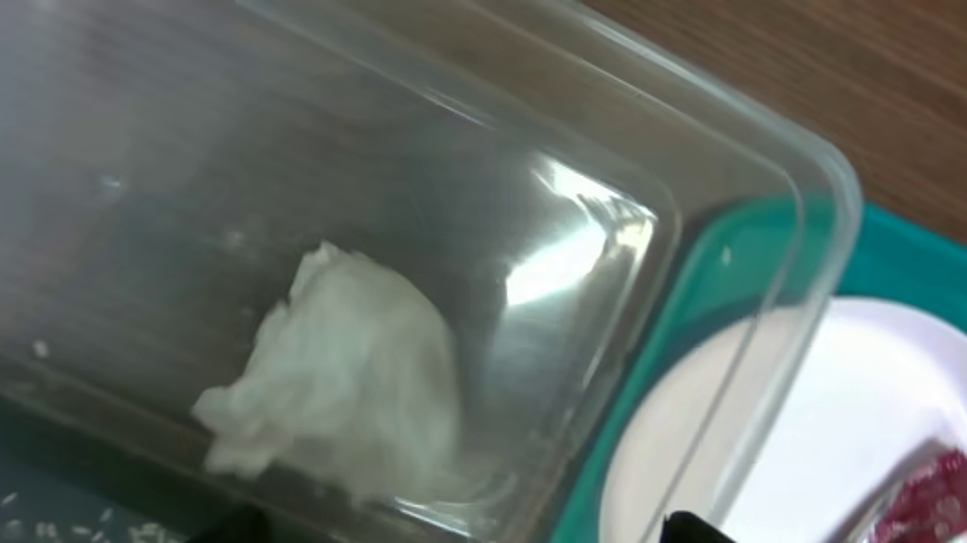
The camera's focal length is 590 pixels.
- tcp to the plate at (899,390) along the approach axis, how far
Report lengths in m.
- 0.145 m.
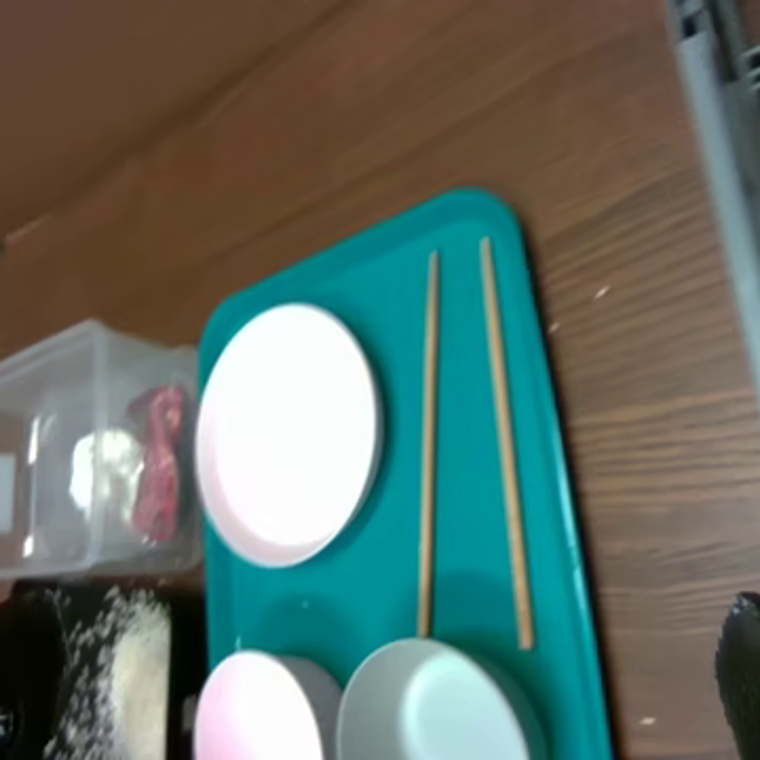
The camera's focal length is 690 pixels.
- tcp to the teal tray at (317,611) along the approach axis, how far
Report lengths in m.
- 0.287 m.
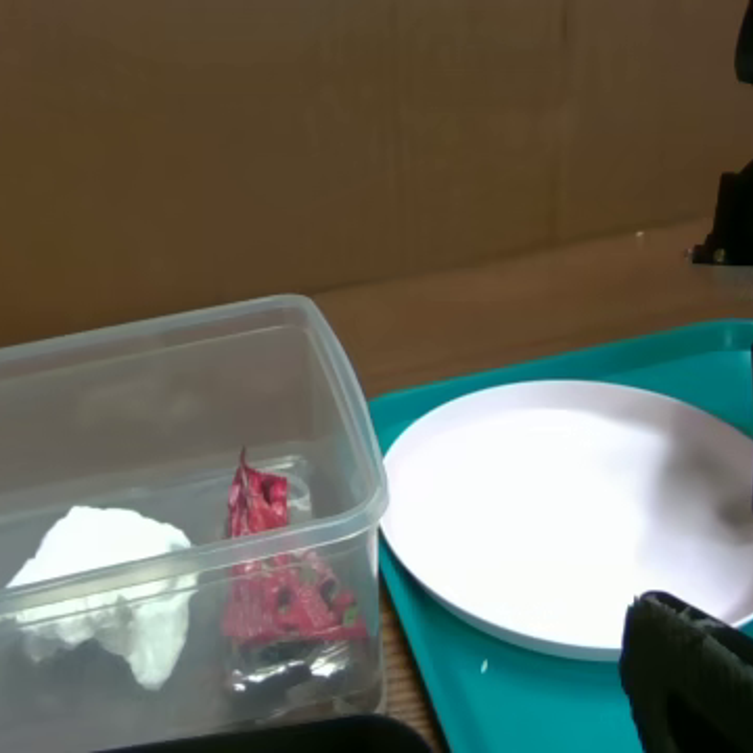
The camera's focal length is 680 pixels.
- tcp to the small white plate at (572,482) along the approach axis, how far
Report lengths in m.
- 0.217 m.
